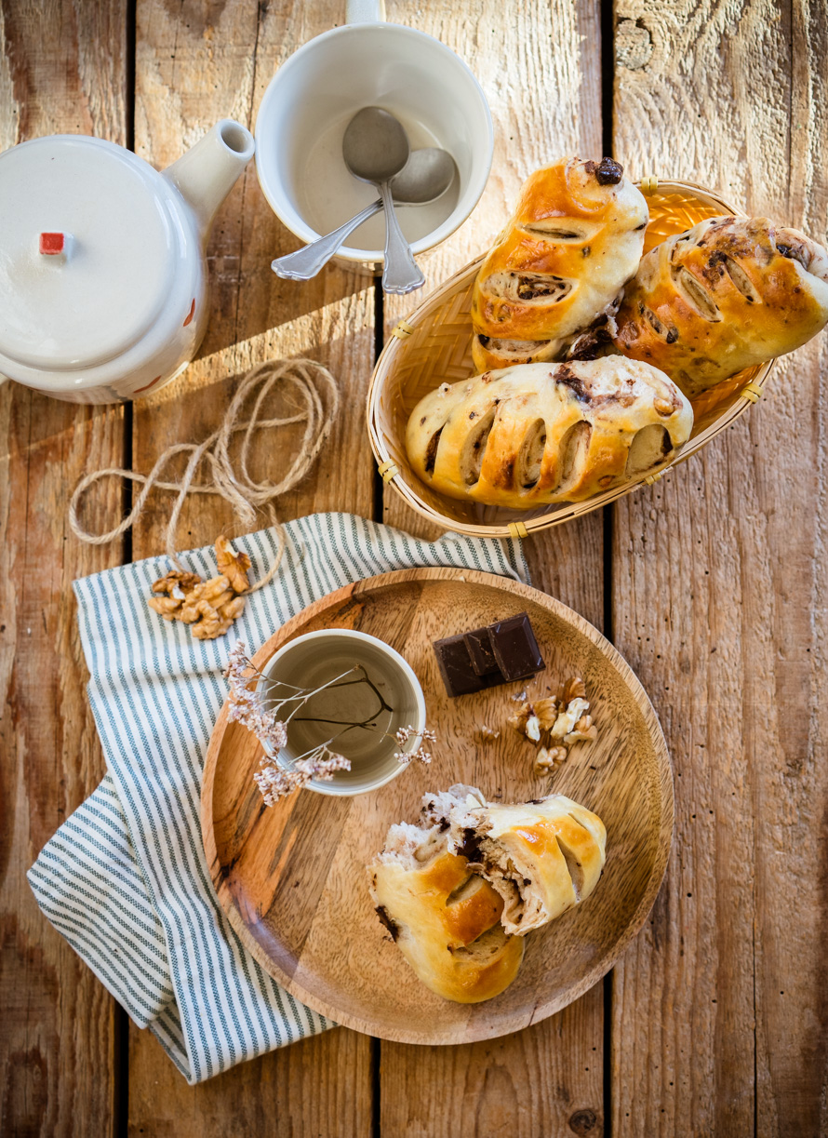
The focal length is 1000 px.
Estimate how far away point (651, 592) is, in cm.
58.8
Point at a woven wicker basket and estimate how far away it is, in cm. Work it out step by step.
Position in the image: (449, 362)
Endpoints: (374, 454), (742, 215)
Apparent span = √((742 - 374)² + (454 - 215)²) = 439 px
Physical span ≈ 24.0 cm
Distance from the camera = focal length × physical span / apparent span = 1000 × 24.0 / 439 = 54.7 cm
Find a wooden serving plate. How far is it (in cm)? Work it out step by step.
Position in the image: (338, 836)
Endpoints: (260, 962), (624, 664)
Apparent span = √((624 - 260)² + (962 - 664)²) = 470 px
Physical span ≈ 26.1 cm
Distance from the camera = focal length × physical span / apparent span = 1000 × 26.1 / 470 = 55.5 cm
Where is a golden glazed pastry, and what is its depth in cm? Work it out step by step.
Position in the image: (547, 432)
Endpoints: (408, 449), (690, 411)
Apparent span = √((690 - 408)² + (449 - 411)²) = 285 px
Physical span ≈ 13.9 cm
Distance from the camera = focal length × physical span / apparent span = 1000 × 13.9 / 285 = 48.8 cm
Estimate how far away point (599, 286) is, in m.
0.490
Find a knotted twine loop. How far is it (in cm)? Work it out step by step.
Position in the image: (222, 464)
Endpoints: (90, 544), (336, 389)
Apparent span = √((336 - 90)² + (544 - 389)²) = 291 px
Physical span ≈ 16.8 cm
Distance from the camera = focal length × physical span / apparent span = 1000 × 16.8 / 291 = 57.7 cm
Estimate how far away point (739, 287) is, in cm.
48.5
